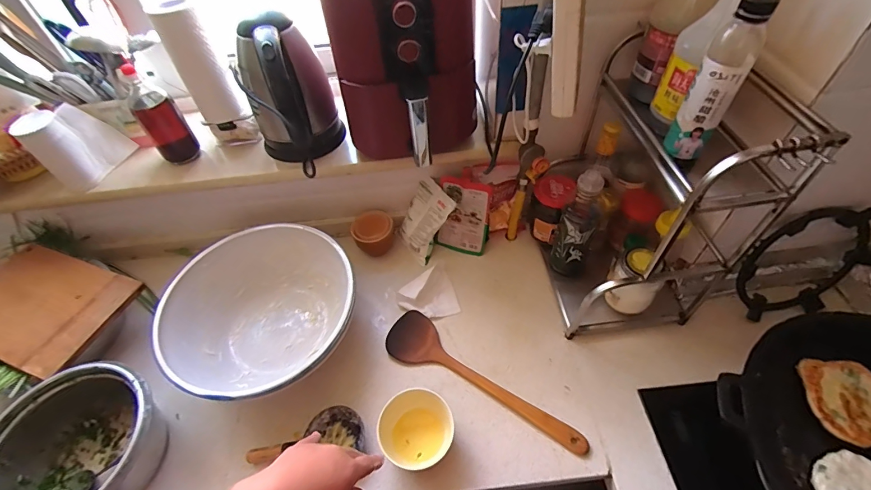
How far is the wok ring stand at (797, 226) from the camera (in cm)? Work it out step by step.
Edges: (741, 264), (870, 264)
True span: about 22.3 cm
Span in the image = 870 - 741 = 129 px
Focal length: about 400 px
Depth = focal length * true span / span in the image = 400 * 22.3 / 129 = 69.1 cm
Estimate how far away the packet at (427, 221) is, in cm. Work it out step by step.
Edges: (442, 187), (409, 250)
True span: about 14.8 cm
Span in the image = sqrt((442 - 409)^2 + (250 - 187)^2) = 71 px
Depth = focal length * true span / span in the image = 400 * 14.8 / 71 = 83.4 cm
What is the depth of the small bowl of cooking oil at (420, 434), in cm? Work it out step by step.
Edges: (415, 387), (415, 471)
True span: about 13.0 cm
Span in the image = 471 - 387 = 84 px
Depth = focal length * true span / span in the image = 400 * 13.0 / 84 = 61.9 cm
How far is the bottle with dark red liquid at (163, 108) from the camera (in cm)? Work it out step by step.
Edges: (122, 64), (192, 161)
True span: about 22.3 cm
Span in the image = sqrt((192 - 122)^2 + (161 - 64)^2) = 120 px
Depth = focal length * true span / span in the image = 400 * 22.3 / 120 = 74.3 cm
